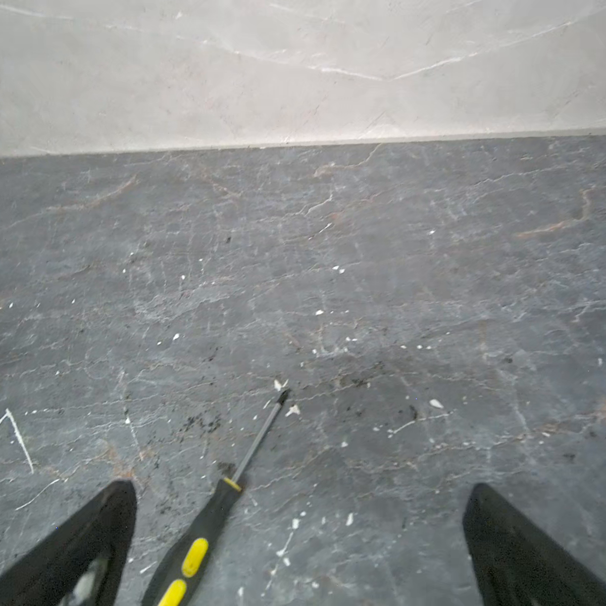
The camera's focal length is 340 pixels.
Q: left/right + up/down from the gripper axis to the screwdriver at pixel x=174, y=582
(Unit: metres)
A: 0.076m to the left, then 0.145m down
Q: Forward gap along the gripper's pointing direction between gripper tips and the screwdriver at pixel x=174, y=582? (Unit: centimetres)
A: 4.9cm
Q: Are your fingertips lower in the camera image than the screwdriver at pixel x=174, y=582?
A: no
